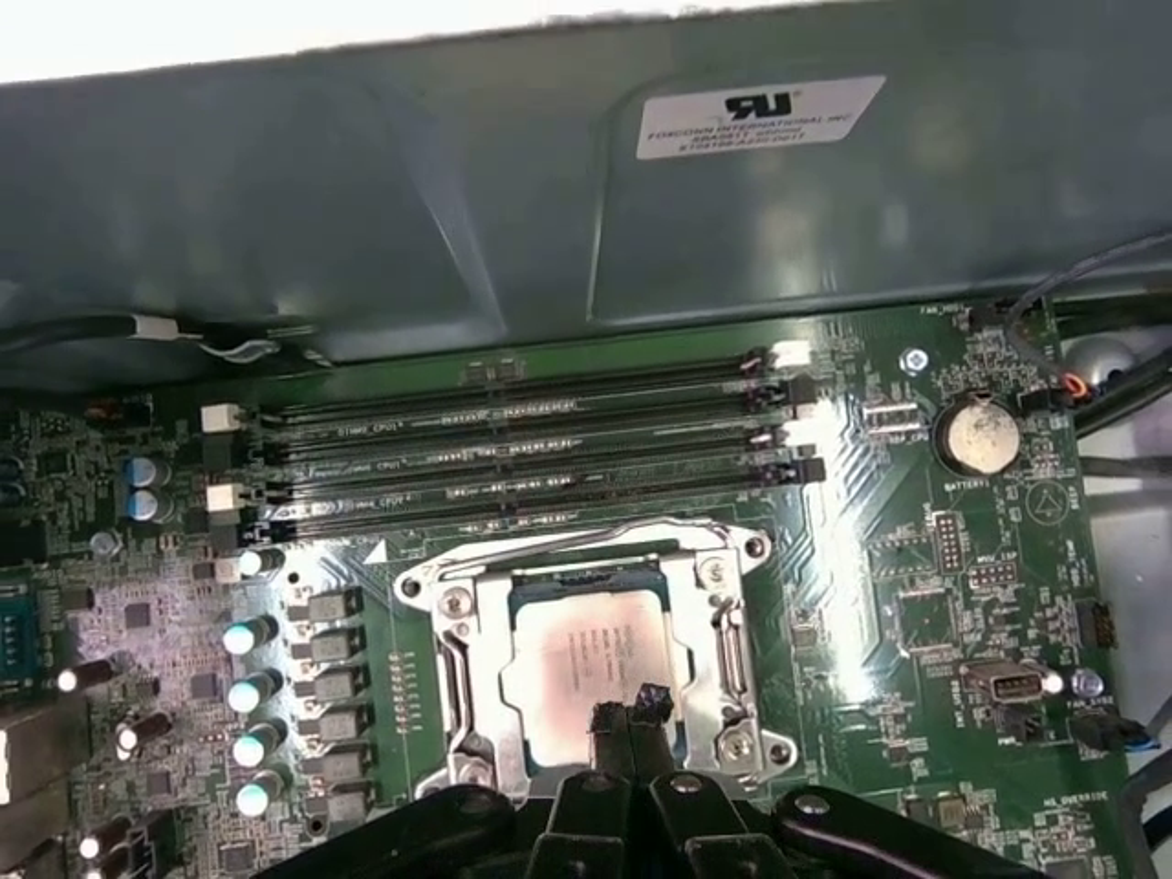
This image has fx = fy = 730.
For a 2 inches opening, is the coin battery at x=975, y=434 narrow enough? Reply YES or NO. YES.
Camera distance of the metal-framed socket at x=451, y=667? 19.4 centimetres.
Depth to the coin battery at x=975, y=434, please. 20.0 centimetres.
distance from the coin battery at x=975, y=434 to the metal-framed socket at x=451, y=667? 15.7 centimetres.
